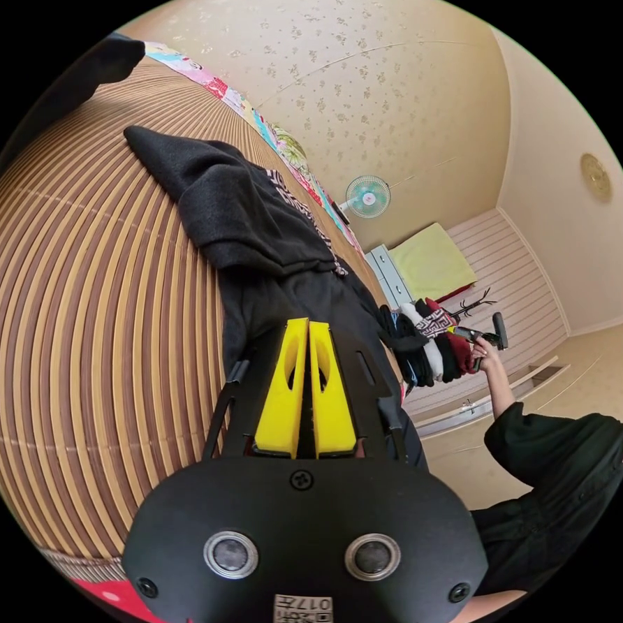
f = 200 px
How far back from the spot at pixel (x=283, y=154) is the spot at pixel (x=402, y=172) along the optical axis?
73 cm.
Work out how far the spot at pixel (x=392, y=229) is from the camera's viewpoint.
It's roughly 255 cm from the lens.
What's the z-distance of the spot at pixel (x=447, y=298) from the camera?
Roughly 246 cm.
